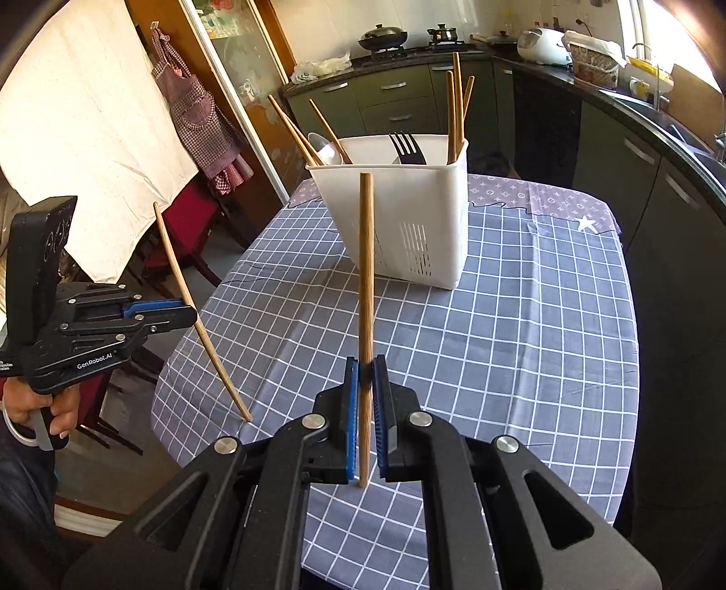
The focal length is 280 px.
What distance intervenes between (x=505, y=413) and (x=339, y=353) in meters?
0.181

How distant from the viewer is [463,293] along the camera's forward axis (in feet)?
0.975

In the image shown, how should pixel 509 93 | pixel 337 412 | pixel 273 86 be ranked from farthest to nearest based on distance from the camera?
pixel 273 86, pixel 509 93, pixel 337 412

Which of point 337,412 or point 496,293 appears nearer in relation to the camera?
point 337,412

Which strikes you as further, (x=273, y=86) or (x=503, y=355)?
(x=273, y=86)

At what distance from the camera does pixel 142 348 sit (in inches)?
48.88

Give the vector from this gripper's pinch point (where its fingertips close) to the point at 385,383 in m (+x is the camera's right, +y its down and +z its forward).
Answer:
(0.008, -0.006, -0.029)

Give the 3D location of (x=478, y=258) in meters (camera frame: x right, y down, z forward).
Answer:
(0.145, -0.051, 0.321)

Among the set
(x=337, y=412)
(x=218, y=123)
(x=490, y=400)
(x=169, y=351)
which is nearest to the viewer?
(x=337, y=412)

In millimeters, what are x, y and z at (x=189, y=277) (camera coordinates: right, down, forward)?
(-1266, -167, 1790)

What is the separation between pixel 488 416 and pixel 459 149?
0.234 meters

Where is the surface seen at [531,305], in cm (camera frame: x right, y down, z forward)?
(18.4, 0.7, 26.2)

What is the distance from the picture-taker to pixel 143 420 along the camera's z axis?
3.885 feet

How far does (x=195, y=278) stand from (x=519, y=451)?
210.2 cm

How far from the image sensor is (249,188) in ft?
4.319

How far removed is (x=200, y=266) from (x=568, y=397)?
1.489m

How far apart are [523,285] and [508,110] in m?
1.529

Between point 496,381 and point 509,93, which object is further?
point 509,93

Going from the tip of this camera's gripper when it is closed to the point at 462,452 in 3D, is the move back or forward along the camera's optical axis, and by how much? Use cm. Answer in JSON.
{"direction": "back", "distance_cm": 6.6}

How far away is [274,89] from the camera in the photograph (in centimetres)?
126.8

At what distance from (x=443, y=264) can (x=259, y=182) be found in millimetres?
1303

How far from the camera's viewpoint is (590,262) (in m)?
0.265

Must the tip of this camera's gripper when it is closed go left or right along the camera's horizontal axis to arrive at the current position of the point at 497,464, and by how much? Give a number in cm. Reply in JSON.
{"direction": "right", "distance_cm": 3.6}

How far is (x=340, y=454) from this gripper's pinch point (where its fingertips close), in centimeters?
5.9

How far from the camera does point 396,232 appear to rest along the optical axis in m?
0.263

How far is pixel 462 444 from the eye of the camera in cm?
6.6

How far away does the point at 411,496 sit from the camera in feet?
0.634
